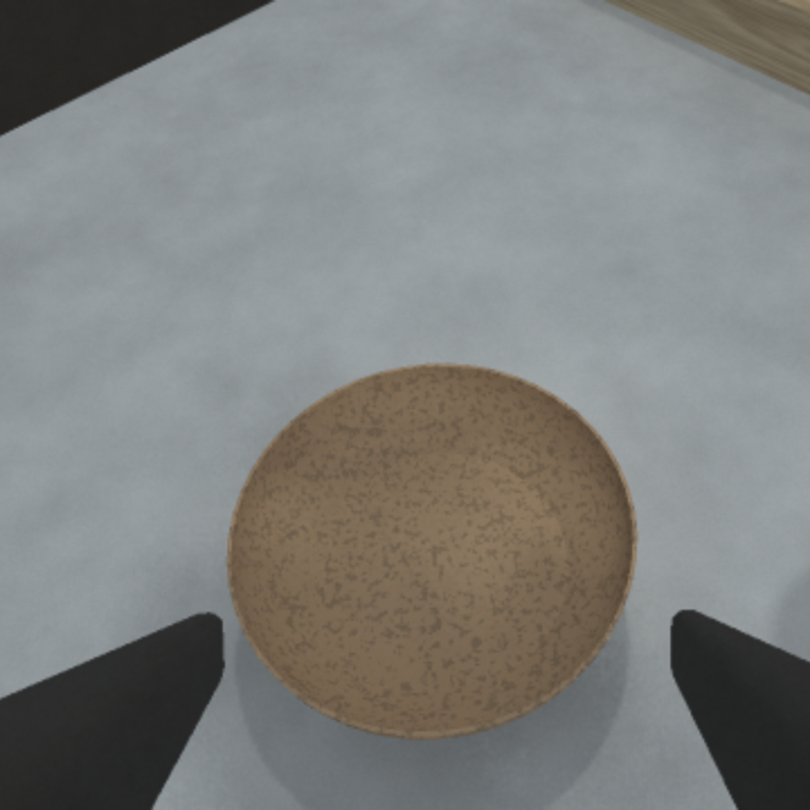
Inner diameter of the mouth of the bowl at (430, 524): 11 cm
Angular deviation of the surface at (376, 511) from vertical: 90 deg
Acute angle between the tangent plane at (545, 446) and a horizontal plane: 50 deg
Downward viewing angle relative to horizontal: 54 deg
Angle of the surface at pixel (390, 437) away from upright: 48 deg
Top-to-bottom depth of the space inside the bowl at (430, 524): 3 cm
